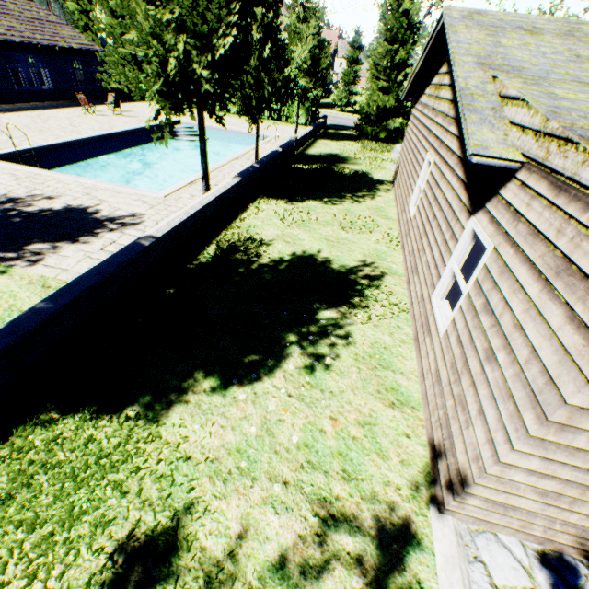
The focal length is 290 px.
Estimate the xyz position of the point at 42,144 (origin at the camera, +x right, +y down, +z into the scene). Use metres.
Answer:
(-11.44, -6.80, 13.39)

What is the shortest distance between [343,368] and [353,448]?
4.48 ft

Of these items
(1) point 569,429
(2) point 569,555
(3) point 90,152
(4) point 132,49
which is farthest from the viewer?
(3) point 90,152

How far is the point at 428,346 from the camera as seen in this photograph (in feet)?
16.4

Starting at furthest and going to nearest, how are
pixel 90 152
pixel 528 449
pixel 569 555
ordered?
pixel 90 152, pixel 569 555, pixel 528 449

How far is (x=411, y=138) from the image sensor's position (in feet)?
39.1

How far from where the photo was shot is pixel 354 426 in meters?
4.29

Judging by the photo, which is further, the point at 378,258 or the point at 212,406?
the point at 378,258

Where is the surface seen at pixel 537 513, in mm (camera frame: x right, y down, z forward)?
(2486, 2232, 3008)

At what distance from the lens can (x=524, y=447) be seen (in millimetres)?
2488

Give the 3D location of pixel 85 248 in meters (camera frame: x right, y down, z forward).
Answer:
(-5.10, -1.11, 7.17)

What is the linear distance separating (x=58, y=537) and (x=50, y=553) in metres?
0.12

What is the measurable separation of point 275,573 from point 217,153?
2383cm

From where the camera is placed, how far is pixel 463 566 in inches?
123

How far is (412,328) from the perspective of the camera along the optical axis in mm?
6090

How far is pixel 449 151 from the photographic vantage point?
6.36 metres

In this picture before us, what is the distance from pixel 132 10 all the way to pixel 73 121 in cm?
1611

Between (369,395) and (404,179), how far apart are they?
950 cm

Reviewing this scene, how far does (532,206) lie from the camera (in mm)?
3033

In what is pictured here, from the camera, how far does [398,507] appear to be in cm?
353

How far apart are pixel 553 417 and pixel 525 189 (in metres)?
2.39

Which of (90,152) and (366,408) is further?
(90,152)

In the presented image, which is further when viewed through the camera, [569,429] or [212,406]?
[212,406]
